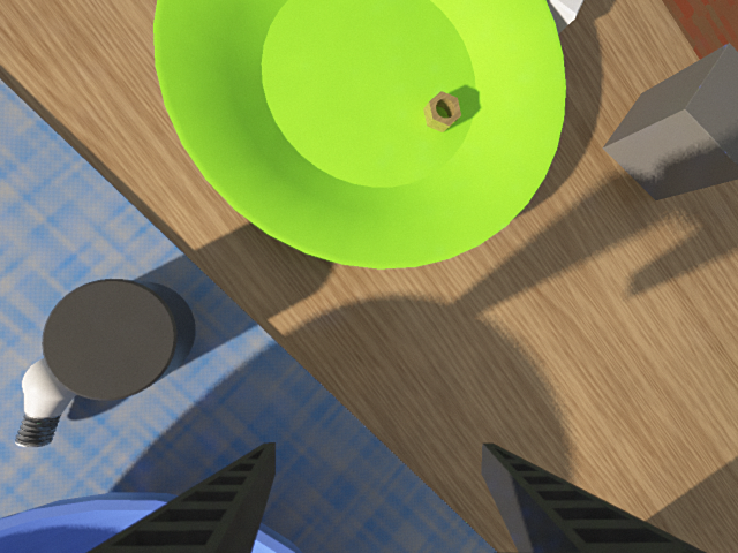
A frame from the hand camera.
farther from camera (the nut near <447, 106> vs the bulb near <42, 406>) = nut
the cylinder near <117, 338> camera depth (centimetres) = 13.6
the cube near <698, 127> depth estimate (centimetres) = 18.2
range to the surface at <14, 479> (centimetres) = 15.3
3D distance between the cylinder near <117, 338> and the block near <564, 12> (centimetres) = 26.7
